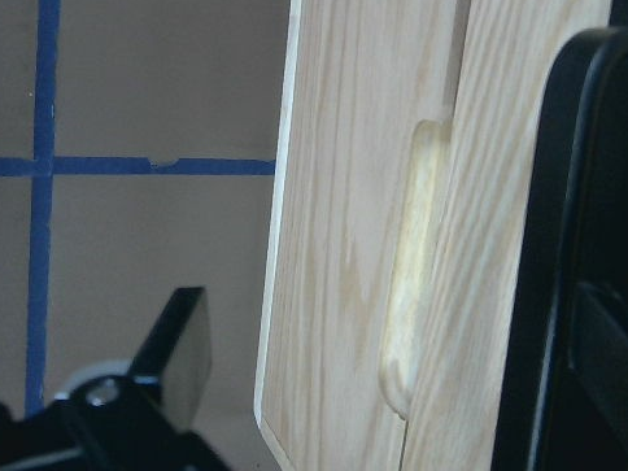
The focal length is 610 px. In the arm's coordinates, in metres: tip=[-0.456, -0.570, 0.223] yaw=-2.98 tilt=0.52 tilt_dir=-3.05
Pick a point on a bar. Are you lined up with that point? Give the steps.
Bar: pixel (575, 236)
Going straight down, the gripper lands at: (177, 144)
Error right in the image ~ 0.032 m
Error up in the image ~ 0.023 m, after correcting for the viewing angle (in raw pixels, the point is below the landing spot)
Image right, in the arm's axes = (cos(yaw), sin(yaw)) = (cos(-2.98), sin(-2.98)) = (-0.987, -0.161)
Image up, in the arm's axes = (-sin(yaw), cos(yaw)) = (0.161, -0.987)
Move = error right * image right + error up * image up = 0.032 * (-0.987, -0.161) + 0.023 * (0.161, -0.987) = (-0.028, -0.028) m
New position = tip + move = (-0.456, -0.570) + (-0.028, -0.028) = (-0.484, -0.598) m
Distance to move = sqrt((-0.028)**2 + (-0.028)**2) = 0.040 m
Lined up (within 0.02 m)? 0.040 >= 0.02, so no
